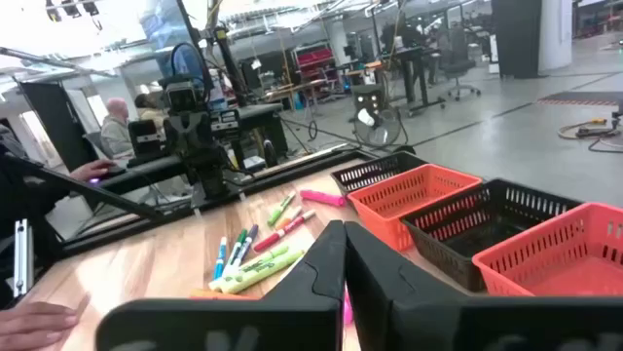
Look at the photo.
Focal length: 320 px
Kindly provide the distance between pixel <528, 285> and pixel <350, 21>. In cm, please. 479.5 cm
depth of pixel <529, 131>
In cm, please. 310.0 cm
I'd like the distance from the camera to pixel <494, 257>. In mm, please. 279 mm
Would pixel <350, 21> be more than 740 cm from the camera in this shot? no
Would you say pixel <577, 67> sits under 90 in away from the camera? no
